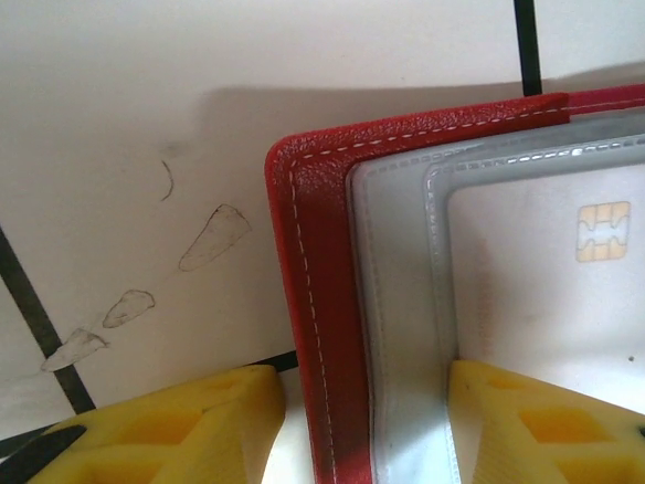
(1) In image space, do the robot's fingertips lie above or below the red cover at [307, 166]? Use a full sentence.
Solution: In the photo, the robot's fingertips are below the red cover at [307, 166].
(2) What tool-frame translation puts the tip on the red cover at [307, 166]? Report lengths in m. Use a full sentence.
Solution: My fingers reach the red cover once I move 0.009 metres to the left, 0.048 metres up and 0.002 metres forward.
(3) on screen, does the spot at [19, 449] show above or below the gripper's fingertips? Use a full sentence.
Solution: In the frame, the spot at [19, 449] is below the gripper's fingertips.
